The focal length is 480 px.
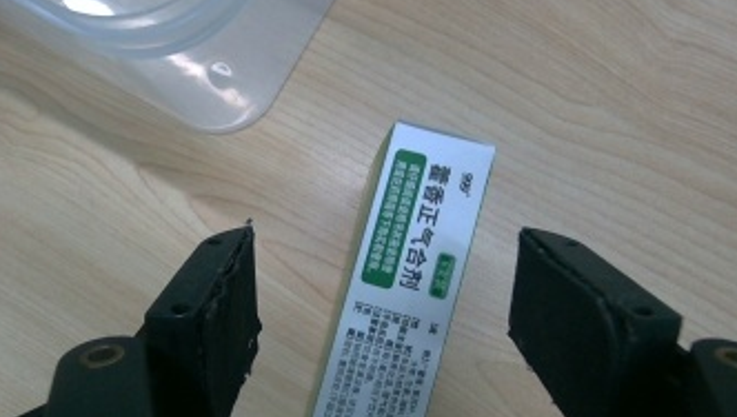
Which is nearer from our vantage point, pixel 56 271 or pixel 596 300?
pixel 596 300

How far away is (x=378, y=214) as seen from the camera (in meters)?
0.12

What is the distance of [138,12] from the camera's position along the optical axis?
0.737 ft

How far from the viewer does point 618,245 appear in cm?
22.3

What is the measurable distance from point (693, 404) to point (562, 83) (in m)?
0.19

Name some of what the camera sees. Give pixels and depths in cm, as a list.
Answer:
- white-and-green carton (411, 298): 12.1 cm

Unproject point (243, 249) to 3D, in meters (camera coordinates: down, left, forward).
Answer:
(0.008, 0.025, 0.093)

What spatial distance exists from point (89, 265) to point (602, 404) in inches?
8.23

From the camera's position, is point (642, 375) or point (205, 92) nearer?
point (642, 375)

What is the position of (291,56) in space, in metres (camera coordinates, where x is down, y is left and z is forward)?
(-0.071, 0.036, 0.226)

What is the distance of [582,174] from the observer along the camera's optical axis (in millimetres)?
226

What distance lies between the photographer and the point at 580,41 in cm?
23.5

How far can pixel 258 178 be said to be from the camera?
0.22m

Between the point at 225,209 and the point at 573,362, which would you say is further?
the point at 225,209

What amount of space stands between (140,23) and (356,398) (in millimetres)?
200

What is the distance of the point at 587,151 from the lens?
0.23m

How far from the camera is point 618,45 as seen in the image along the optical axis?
0.24 meters

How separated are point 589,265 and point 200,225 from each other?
0.559 ft
